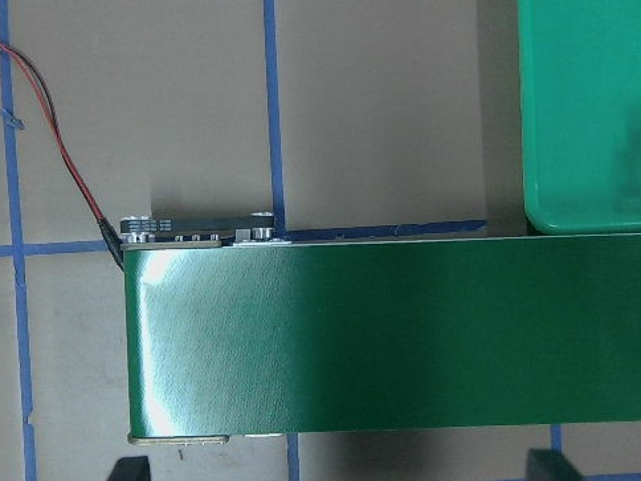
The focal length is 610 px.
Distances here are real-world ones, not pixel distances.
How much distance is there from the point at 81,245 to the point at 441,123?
34.5 centimetres

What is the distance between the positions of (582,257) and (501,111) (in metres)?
0.155

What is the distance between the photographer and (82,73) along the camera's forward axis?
54.6 cm

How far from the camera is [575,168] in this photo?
22.37 inches

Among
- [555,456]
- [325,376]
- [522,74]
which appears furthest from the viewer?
[522,74]

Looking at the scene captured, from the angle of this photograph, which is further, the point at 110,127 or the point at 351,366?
the point at 110,127

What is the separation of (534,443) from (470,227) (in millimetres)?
206

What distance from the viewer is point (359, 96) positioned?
55.9 cm

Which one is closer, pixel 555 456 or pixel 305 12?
pixel 555 456

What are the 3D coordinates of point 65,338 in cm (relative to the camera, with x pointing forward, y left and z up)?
(54.8, 23.3, -9.0)

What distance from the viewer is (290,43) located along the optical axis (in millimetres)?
555

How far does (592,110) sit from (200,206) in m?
0.364

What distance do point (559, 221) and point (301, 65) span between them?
0.266 metres

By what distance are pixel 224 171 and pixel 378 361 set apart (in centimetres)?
21.7

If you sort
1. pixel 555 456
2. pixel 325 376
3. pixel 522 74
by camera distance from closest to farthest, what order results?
pixel 555 456, pixel 325 376, pixel 522 74

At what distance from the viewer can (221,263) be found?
0.477 meters

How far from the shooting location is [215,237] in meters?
0.487

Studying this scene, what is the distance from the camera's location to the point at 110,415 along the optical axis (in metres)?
0.551

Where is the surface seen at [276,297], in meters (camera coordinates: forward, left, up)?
(0.479, 0.035, -0.045)

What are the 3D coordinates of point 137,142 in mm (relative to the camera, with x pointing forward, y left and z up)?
(549, 166, 89)

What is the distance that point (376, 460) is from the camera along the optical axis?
0.564 m

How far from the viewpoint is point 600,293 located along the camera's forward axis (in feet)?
1.616

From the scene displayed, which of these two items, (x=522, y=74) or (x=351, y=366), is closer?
(x=351, y=366)
